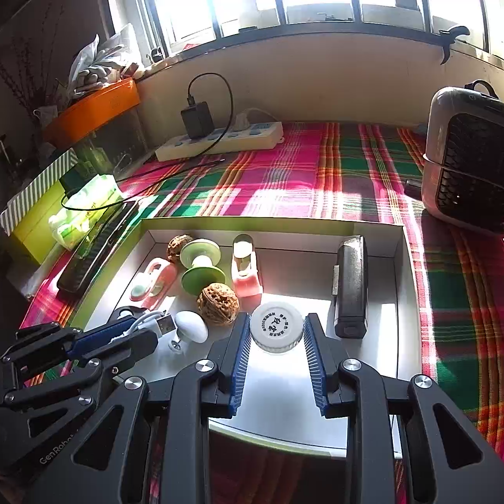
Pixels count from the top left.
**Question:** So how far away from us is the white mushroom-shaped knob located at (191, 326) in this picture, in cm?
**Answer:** 14.3 cm

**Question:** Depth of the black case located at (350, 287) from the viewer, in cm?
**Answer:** 13.8 cm

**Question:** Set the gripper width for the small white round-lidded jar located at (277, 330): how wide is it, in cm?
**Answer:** 2.6 cm

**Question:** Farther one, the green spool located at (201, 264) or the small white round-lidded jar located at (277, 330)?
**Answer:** the green spool

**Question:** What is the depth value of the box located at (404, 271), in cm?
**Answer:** 14.1 cm

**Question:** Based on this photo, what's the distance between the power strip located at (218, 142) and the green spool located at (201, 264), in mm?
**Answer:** 288 mm

